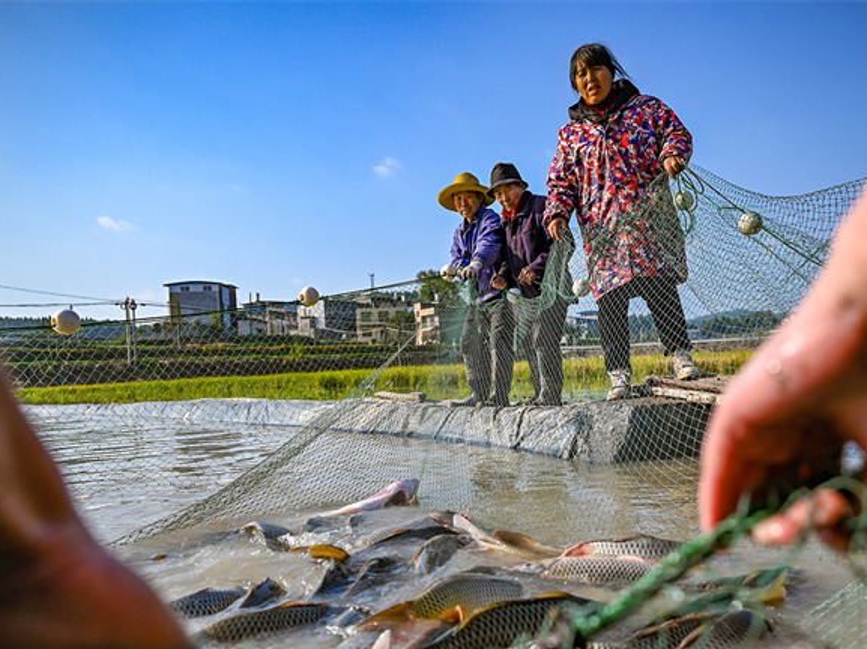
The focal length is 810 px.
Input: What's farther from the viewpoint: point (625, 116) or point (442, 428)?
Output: point (442, 428)
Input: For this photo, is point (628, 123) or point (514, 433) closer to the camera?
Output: point (628, 123)
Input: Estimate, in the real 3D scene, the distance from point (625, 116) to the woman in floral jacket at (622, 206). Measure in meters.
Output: 0.36 meters
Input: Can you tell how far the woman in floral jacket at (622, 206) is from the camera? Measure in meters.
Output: 3.29 meters
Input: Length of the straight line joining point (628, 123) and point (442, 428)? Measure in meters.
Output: 1.74 meters
